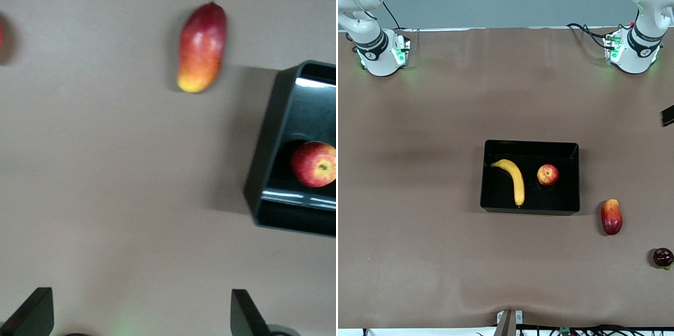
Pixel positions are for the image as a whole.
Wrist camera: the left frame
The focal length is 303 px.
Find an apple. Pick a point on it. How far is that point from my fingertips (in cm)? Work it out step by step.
Where the fingertips would meet: pixel (141, 304), depth ≈ 16.4 cm
Apple: pixel (316, 165), depth ≈ 46.8 cm
Ahead = object depth - fingertip depth = 46.8 - 16.4 = 30.4 cm
Right of the fingertips ≈ 25.4 cm
Down from the fingertips ≈ -10.2 cm
Distance = sqrt(ahead^2 + right^2 + down^2) = sqrt(30.4^2 + 25.4^2 + (-10.2)^2) = 40.9 cm
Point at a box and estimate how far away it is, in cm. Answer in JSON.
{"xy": [268, 159], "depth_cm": 44.7}
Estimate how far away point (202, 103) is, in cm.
50.1
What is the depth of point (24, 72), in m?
0.482
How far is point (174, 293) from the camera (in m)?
0.634
